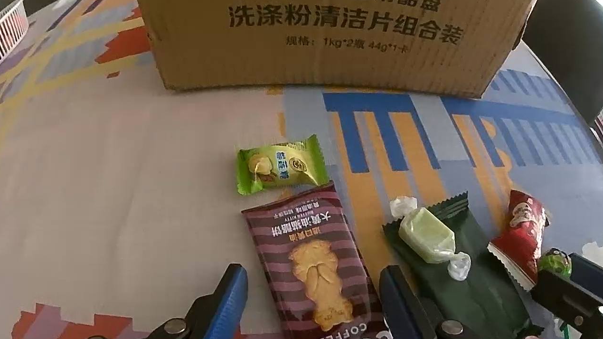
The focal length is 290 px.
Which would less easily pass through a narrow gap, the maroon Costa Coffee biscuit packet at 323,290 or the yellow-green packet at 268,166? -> The maroon Costa Coffee biscuit packet.
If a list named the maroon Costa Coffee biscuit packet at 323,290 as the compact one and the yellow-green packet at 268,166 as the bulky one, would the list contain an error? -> Yes.
